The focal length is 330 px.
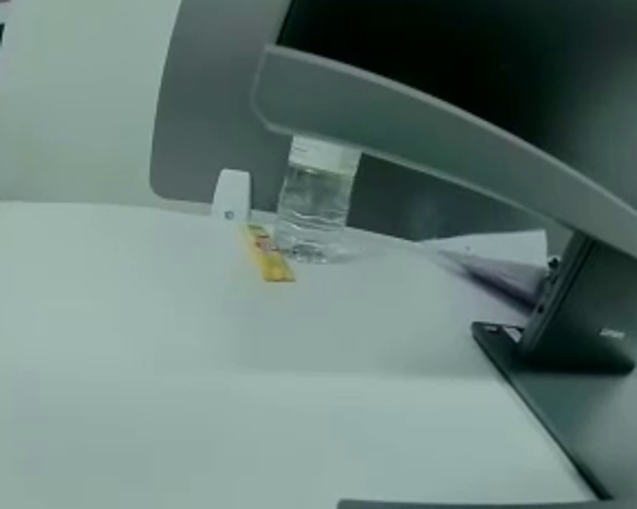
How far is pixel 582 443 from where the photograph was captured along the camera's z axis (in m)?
0.125

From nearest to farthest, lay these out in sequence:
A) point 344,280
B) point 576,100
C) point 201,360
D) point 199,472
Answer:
point 576,100, point 199,472, point 201,360, point 344,280

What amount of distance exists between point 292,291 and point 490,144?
21.7 cm

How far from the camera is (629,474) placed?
100 mm

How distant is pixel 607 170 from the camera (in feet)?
0.275

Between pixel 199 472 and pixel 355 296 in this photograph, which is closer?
pixel 199 472

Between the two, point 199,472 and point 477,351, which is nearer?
point 199,472

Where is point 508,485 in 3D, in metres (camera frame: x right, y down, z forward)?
(0.080, 0.105, 0.110)

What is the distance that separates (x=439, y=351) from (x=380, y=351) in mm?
46

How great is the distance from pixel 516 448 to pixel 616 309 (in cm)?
15.7

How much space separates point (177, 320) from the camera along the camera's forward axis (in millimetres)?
222

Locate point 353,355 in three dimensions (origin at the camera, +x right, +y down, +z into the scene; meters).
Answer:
(0.019, 0.061, 0.205)

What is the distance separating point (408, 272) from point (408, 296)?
0.067m

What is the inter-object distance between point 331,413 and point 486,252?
0.291 meters

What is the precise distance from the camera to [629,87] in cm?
7.6

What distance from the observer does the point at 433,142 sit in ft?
0.262

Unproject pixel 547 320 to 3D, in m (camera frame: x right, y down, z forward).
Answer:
(0.153, 0.038, 0.189)

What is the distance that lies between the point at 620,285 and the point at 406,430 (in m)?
0.198

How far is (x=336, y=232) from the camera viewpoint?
1.156ft

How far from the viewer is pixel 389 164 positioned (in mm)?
422

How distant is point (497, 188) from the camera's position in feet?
0.274

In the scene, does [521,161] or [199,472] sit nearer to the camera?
[521,161]

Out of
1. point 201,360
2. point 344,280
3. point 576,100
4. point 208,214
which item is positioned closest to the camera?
point 576,100
